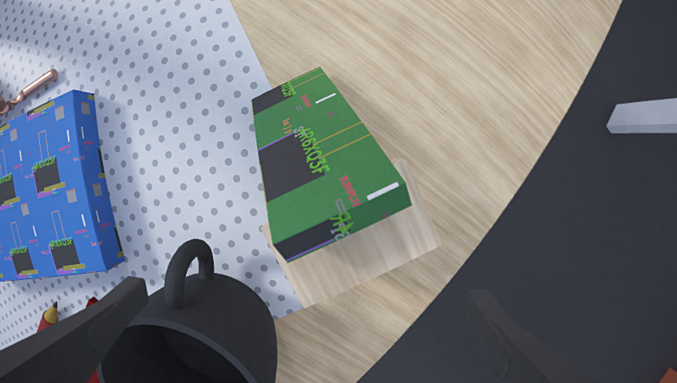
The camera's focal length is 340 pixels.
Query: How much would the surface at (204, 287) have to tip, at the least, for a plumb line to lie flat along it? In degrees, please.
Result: 5
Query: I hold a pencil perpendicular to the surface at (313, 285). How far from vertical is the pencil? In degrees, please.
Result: 0
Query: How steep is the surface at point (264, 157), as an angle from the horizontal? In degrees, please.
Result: 56
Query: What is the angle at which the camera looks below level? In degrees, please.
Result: 83
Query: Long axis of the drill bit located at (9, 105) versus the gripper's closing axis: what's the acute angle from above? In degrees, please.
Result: 17
